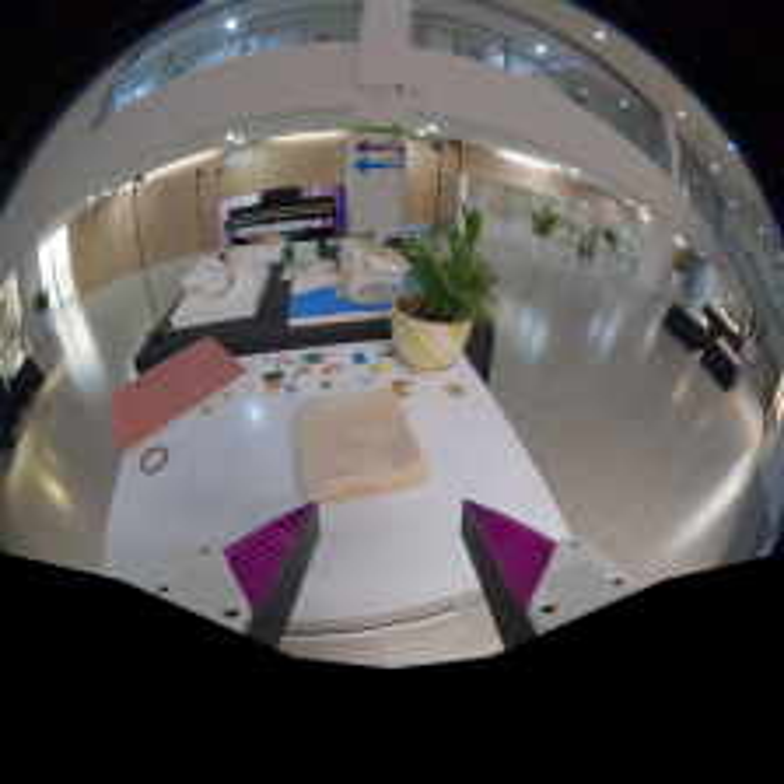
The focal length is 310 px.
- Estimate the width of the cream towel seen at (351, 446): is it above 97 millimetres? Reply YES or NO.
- YES
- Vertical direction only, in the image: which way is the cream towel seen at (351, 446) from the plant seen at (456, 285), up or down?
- down
